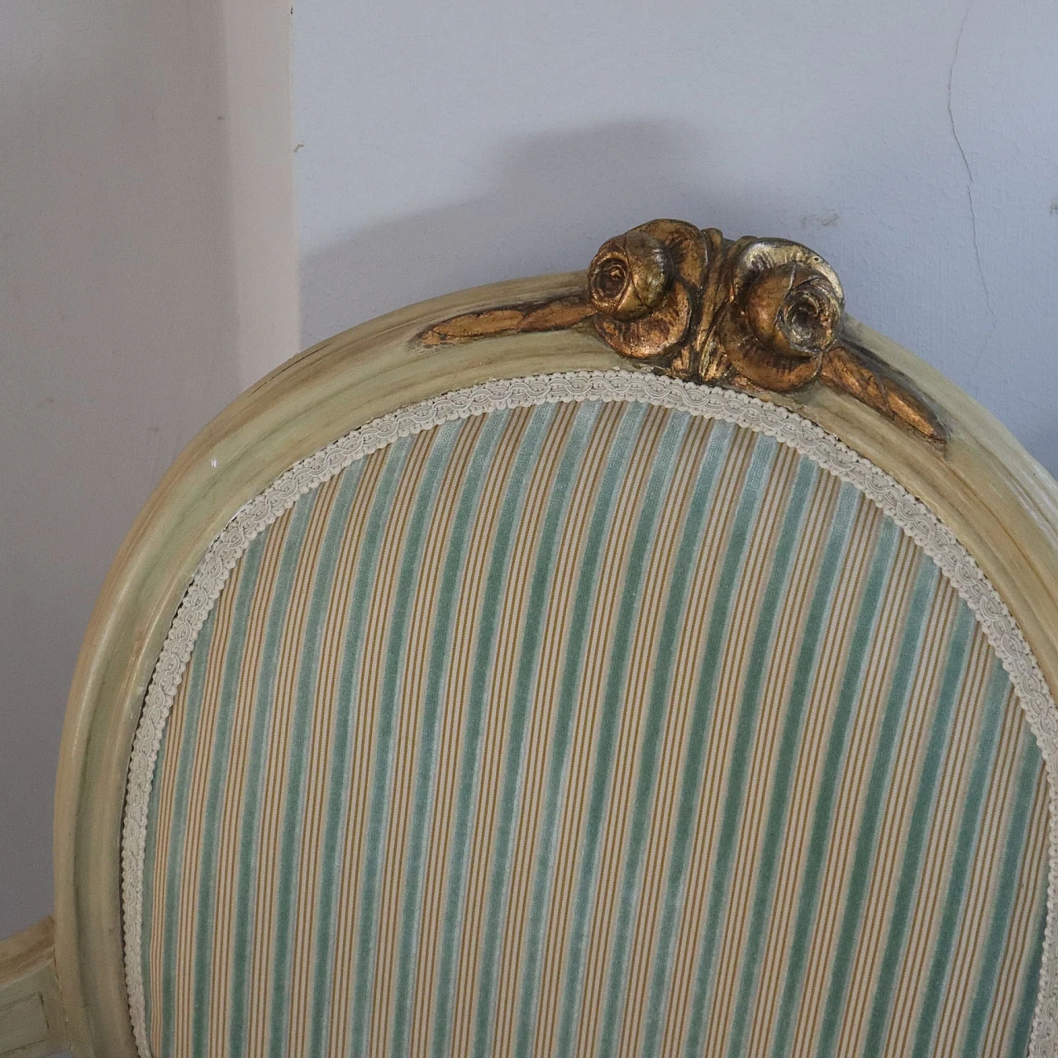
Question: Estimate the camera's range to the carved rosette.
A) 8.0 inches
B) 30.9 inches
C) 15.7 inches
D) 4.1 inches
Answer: B

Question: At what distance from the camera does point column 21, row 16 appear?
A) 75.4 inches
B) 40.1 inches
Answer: B

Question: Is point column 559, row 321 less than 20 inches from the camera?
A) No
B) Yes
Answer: A

